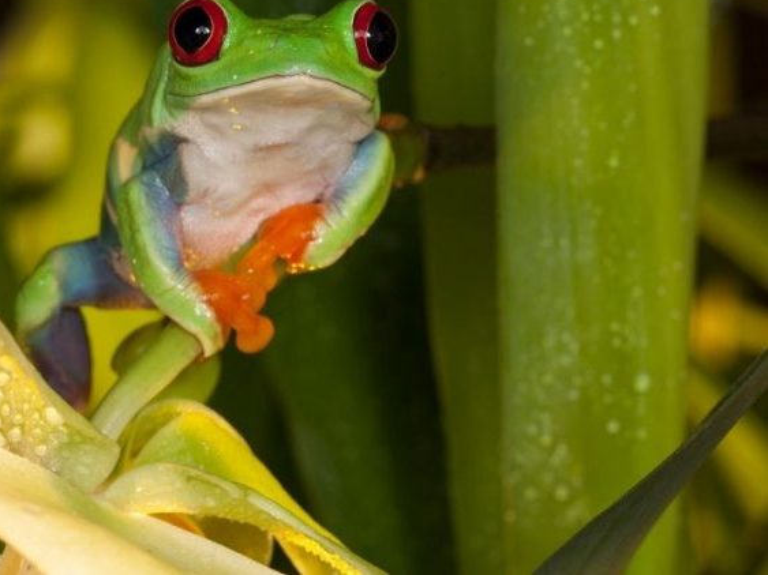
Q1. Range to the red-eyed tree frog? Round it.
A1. I'd estimate 21 centimeters.

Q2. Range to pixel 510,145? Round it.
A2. I'd estimate 20 centimeters.

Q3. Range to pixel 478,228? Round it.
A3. I'd estimate 22 centimeters.

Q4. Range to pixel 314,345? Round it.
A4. I'd estimate 23 centimeters.

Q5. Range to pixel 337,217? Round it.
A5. I'd estimate 20 centimeters.

